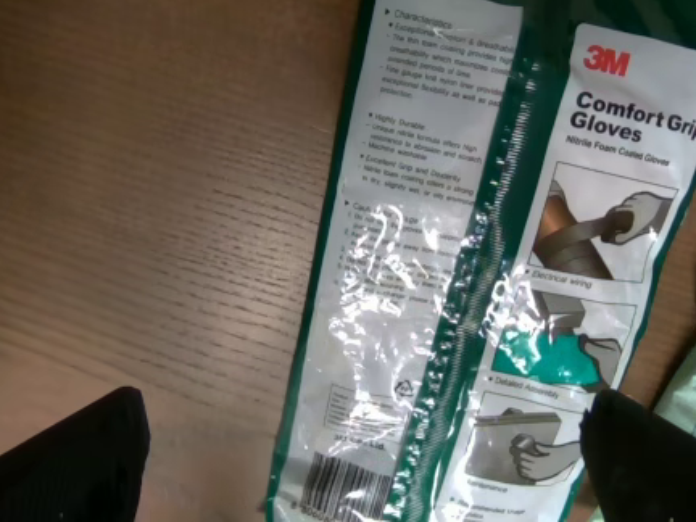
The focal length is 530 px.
Query: How far across, left or right, is the package located at (553, 57) from the jaws?
Result: 6.6 cm to the right
Query: Camera-to-barcode located at (345, 495) range?
Result: ~22.9 cm
Query: How far away along the pointing direction is the package located at (553, 57) from the gripper fingertips?
Result: ~11.6 cm
